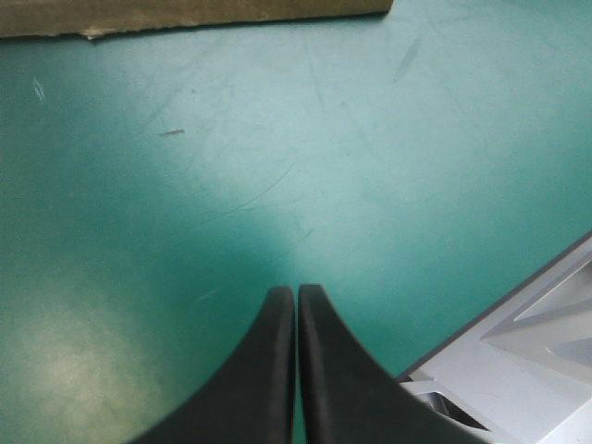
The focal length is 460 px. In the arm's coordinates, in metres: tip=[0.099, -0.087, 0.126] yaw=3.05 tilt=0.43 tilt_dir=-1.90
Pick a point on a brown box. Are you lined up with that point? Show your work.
Brown box: pixel (91, 18)
Spot straight below the gripper: (280, 288)
Error right in the image ≈ -0.071 m
Error up in the image ≈ 0.108 m
Image right, in the arm's axes = (cos(yaw), sin(yaw)) = (cos(3.05), sin(3.05)) = (-0.996, 0.091)
Image up, in the arm's axes = (-sin(yaw), cos(yaw)) = (-0.091, -0.996)
Move = error right · image right + error up · image up = -0.071 · (-0.996, 0.091) + 0.108 · (-0.091, -0.996) = (0.061, -0.114) m
Target = tip + move = (0.099, -0.087) + (0.061, -0.114) = (0.160, -0.201) m
Distance to move = √(0.061² + (-0.114)²) = 0.129 m
Lined up (within 0.02 m)? 0.129 ≥ 0.02, so no
